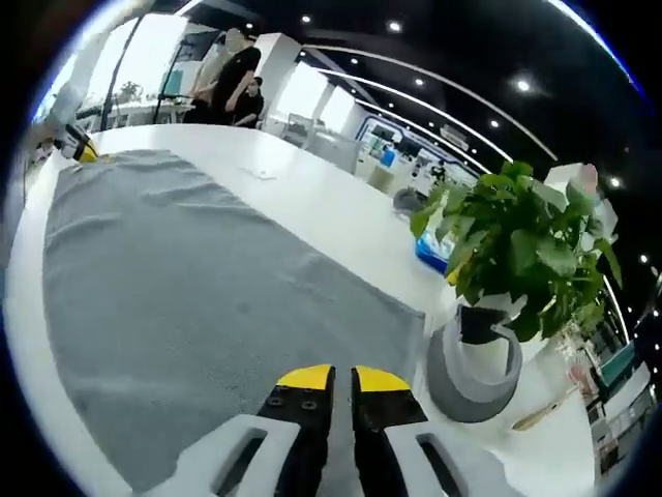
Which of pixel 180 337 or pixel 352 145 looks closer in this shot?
pixel 180 337

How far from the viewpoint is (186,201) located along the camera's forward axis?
0.872ft

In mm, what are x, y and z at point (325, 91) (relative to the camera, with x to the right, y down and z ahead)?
(-357, -4528, 4494)

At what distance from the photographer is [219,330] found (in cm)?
15.6

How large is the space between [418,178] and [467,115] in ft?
8.35

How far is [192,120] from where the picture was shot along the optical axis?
4.906 ft

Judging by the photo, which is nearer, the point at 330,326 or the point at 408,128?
the point at 330,326

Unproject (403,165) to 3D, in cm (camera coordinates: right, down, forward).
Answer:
(93.0, -138.7, 280.6)

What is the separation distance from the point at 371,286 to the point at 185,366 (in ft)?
0.84

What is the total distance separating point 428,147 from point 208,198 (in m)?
6.20

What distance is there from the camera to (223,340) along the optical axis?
0.499 feet

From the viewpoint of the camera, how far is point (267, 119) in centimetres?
257.6

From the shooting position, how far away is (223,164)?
1.457 feet

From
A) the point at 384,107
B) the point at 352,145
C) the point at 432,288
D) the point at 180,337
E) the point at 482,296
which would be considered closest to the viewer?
the point at 180,337

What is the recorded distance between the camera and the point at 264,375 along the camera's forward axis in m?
0.15

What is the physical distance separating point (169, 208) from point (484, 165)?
258.31 inches

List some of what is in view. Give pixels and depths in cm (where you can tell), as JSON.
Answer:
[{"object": "towel", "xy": [197, 300], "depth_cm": 16.5}, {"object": "worktop", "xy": [340, 222], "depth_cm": 45.4}, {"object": "grey pot", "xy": [471, 368]}, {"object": "leafy plant", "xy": [517, 249], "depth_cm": 18.7}]

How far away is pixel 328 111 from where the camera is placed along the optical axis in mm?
4972
